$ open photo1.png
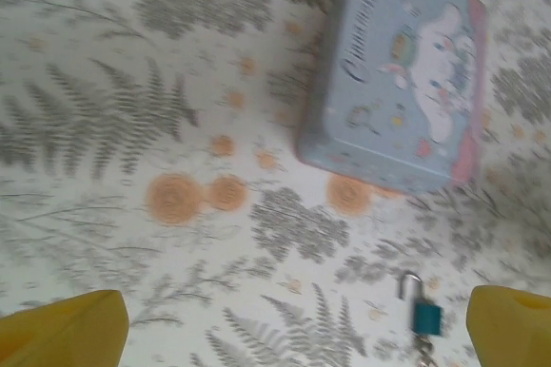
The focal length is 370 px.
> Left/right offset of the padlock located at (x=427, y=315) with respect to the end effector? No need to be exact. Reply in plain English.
Close to 4 in to the right.
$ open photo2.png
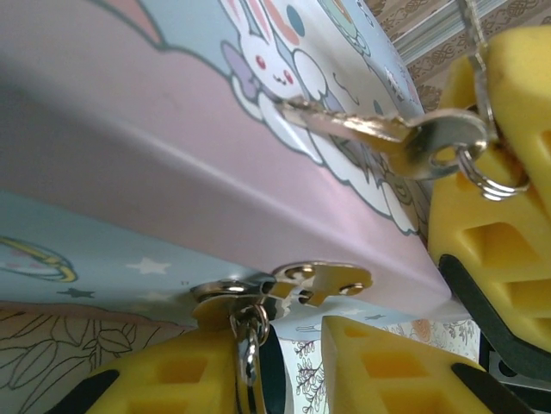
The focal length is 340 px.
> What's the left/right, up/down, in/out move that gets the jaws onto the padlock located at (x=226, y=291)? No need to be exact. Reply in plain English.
Move the gripper 0 in to the left, 1 in up and 1 in back.
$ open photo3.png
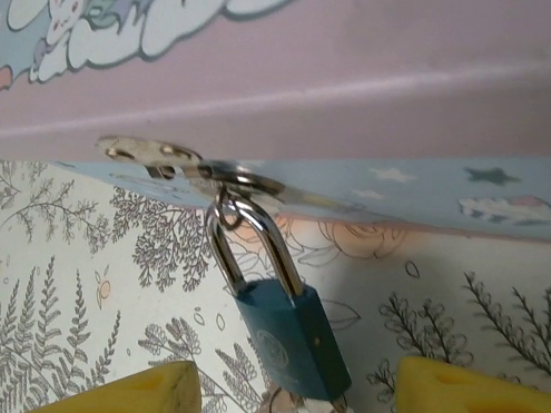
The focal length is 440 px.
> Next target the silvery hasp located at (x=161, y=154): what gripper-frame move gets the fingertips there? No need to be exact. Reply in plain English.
Roughly 1 in to the left, 2 in up and 0 in back.
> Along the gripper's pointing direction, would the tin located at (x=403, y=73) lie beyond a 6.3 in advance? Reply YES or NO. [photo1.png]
YES
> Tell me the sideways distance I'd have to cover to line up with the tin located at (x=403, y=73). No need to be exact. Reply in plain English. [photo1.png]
About 3 in to the right, I think.
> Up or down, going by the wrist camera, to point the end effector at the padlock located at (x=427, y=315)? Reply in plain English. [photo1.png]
Shift down, then it points at the padlock located at (x=427, y=315).
